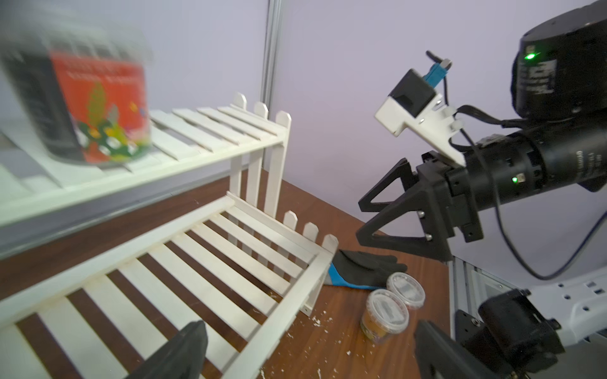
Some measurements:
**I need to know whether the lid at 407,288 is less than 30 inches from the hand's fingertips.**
yes

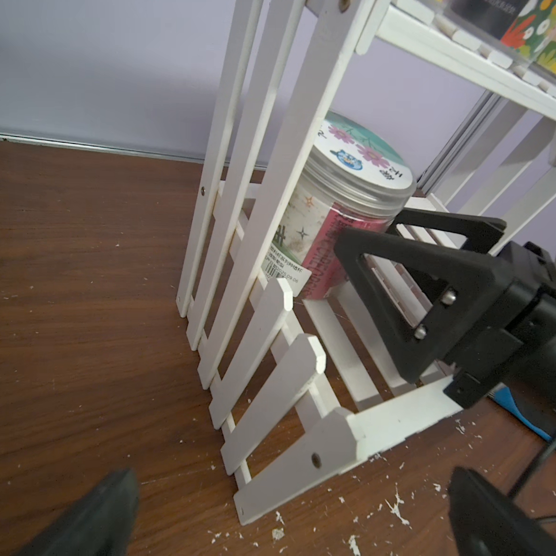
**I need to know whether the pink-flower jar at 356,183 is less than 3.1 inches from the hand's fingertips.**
no

